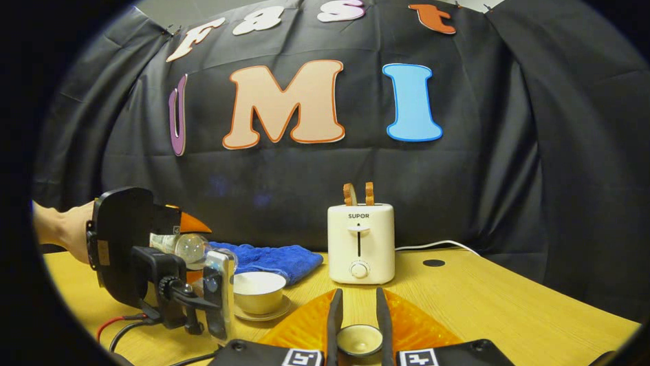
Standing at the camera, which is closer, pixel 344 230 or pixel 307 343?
pixel 307 343

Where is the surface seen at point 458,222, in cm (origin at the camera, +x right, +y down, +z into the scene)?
(38.8, 13.0, 54.8)

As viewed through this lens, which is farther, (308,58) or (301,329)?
(308,58)

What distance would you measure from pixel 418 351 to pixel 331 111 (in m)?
0.64

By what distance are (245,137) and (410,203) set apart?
53.8 cm

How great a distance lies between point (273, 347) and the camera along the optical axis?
61mm

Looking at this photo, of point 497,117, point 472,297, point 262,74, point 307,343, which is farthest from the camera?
point 262,74

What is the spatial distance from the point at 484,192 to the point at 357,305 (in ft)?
1.71

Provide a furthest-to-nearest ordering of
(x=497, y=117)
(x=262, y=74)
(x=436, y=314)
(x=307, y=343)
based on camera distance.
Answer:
(x=262, y=74)
(x=497, y=117)
(x=436, y=314)
(x=307, y=343)

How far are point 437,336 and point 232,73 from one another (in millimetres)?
880

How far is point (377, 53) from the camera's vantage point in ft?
2.01

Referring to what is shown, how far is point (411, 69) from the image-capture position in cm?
59.0

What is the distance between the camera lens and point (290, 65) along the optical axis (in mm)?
634

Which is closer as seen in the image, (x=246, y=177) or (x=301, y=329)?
(x=301, y=329)

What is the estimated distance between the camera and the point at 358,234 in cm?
37.2

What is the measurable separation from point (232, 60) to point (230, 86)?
150 mm

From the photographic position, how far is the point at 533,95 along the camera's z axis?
416 millimetres

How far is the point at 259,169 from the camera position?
638 mm

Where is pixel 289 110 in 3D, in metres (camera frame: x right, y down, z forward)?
(-0.112, -0.243, 0.618)

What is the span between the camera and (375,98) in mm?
603

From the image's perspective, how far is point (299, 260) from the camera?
443mm

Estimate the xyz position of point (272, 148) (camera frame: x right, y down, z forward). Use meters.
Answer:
(-0.156, -0.116, 0.628)

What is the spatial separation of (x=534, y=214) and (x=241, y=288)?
772mm
